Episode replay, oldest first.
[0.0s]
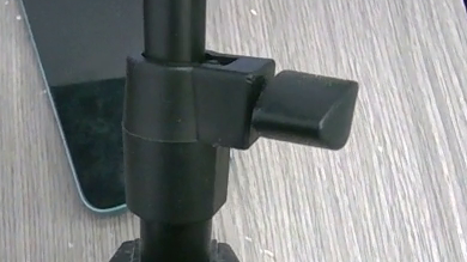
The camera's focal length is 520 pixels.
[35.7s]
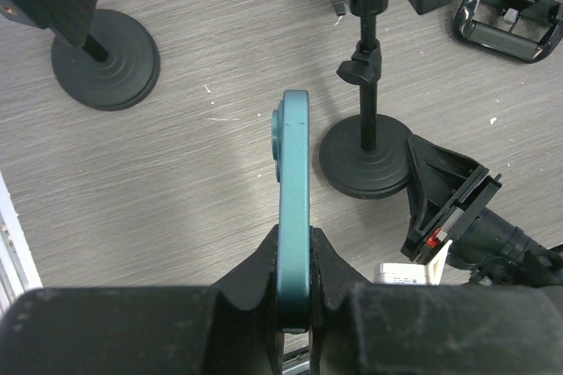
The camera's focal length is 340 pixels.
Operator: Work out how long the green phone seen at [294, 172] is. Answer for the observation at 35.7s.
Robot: around 6.6 cm
